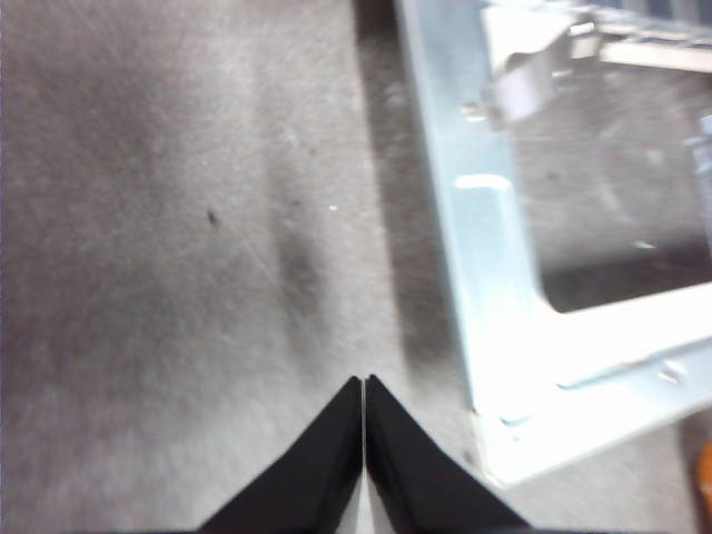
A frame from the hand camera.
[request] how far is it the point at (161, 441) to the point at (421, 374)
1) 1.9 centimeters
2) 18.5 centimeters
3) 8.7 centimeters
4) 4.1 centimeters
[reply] 3) 8.7 centimeters
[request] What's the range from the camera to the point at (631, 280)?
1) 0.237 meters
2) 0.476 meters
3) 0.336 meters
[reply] 1) 0.237 meters
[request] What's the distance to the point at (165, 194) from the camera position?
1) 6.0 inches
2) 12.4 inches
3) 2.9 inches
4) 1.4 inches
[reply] 1) 6.0 inches
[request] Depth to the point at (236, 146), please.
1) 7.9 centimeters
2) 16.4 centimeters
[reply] 2) 16.4 centimeters
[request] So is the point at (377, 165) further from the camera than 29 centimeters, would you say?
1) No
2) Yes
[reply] 1) No
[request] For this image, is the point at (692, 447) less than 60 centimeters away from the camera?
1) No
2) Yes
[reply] 2) Yes
